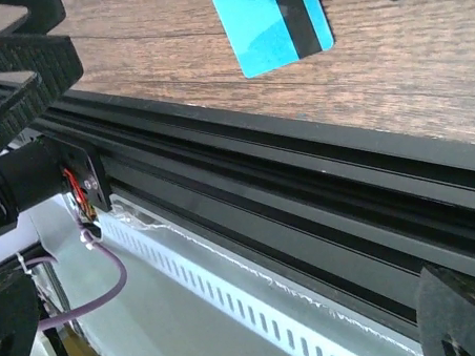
[request] The black frame rail located at (339, 209): left or right of the hand?
[reply] right
[request] Is the black frame rail located at (339, 209) beyond where the jaws end up after a 1.5 inches advance along their pointing direction?
[reply] yes
